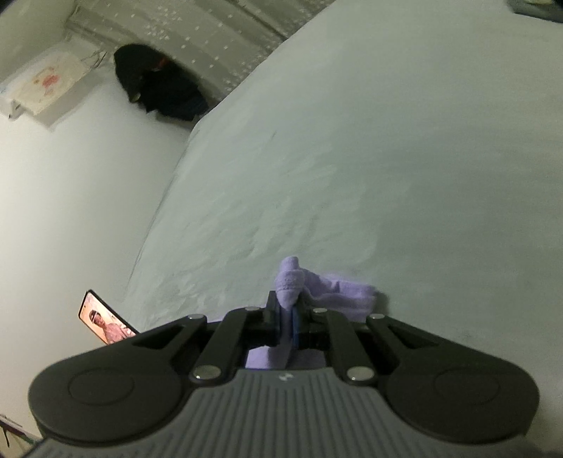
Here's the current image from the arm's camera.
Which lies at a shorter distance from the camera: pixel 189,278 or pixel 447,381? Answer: Pixel 447,381
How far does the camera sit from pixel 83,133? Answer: 140.2 centimetres
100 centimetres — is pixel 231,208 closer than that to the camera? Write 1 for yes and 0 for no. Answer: 1
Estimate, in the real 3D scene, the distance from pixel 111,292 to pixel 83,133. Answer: 116.4 centimetres
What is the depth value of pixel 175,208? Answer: 93.4 centimetres
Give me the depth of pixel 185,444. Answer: 3.5 centimetres
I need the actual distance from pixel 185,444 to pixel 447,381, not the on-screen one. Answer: 5.9 centimetres
